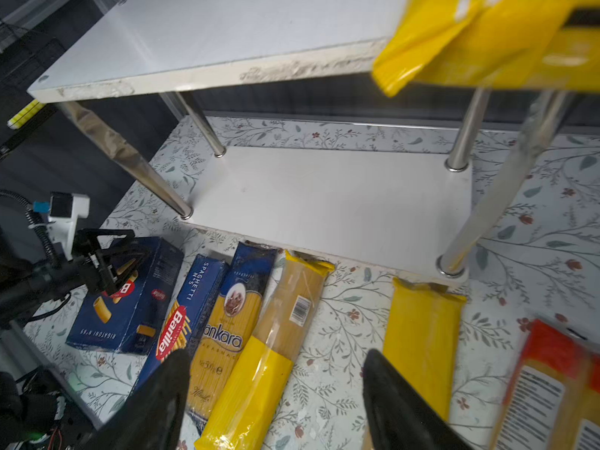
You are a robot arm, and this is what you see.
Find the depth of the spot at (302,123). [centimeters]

64.9 cm

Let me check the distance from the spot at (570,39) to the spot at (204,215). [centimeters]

48.8 cm

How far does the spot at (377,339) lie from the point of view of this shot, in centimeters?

37.9 cm

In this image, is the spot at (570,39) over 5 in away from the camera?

no

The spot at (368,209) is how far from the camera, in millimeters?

408 mm

